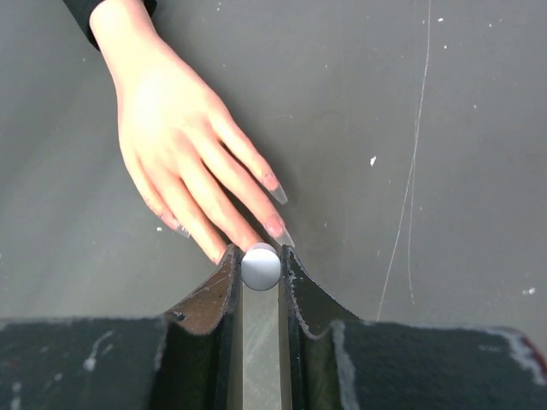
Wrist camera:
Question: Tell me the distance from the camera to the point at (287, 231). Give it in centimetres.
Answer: ~22.4 cm

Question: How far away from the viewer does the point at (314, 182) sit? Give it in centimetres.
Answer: ~22.5 cm

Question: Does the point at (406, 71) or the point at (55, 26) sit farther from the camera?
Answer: the point at (55, 26)

